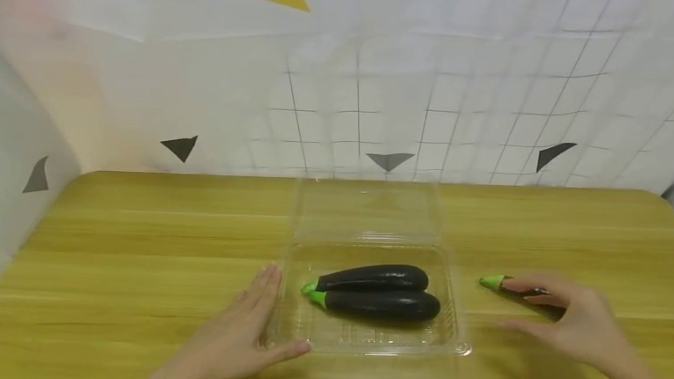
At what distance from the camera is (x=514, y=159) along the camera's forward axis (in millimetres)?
671

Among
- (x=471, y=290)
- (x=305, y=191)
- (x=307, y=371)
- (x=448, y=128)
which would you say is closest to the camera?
(x=307, y=371)

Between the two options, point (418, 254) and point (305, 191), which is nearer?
point (418, 254)

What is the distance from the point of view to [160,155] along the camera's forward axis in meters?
0.685

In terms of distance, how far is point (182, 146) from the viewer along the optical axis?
671 mm

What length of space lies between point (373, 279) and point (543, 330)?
220 millimetres

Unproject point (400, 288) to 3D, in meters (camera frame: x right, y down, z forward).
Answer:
(0.084, 0.144, 0.537)

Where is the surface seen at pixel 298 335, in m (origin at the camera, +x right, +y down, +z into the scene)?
(-0.048, 0.198, 0.503)

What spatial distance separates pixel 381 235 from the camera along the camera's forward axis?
24.47 inches

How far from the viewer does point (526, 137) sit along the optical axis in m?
0.635

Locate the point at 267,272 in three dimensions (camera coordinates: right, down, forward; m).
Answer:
(-0.084, 0.112, 0.507)

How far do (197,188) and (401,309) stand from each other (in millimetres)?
420

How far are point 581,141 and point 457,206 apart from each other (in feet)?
0.724

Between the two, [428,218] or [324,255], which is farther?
[428,218]

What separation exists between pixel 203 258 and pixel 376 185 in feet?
1.000

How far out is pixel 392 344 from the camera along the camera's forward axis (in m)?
0.494

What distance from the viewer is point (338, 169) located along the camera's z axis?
0.705 m

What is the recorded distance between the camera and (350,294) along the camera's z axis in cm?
53.2

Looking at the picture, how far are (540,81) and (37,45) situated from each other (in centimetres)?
62.2

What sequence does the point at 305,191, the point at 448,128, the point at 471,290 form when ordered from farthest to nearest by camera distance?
the point at 305,191
the point at 448,128
the point at 471,290

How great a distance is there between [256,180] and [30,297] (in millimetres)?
364

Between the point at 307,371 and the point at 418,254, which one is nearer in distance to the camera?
the point at 307,371

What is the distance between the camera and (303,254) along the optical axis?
586 millimetres
